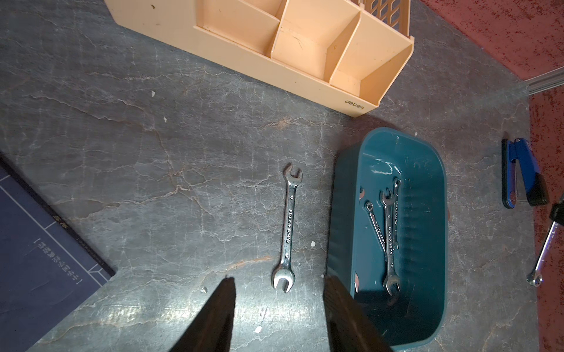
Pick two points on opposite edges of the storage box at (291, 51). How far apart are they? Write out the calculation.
True size: about 30.1 cm
Edges: (155, 38), (404, 63)
Apparent size = sqrt((404 - 155)^2 + (63 - 38)^2) = 250 px
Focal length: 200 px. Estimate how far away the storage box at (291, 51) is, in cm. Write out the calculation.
Distance = focal length * true size / apparent size = 200 * 30.1 / 250 = 24.1 cm
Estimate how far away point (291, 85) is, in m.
0.261
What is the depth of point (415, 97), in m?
0.388
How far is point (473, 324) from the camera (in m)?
0.384
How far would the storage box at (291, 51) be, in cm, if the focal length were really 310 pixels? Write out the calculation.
Distance = focal length * true size / apparent size = 310 * 30.1 / 250 = 37.3 cm
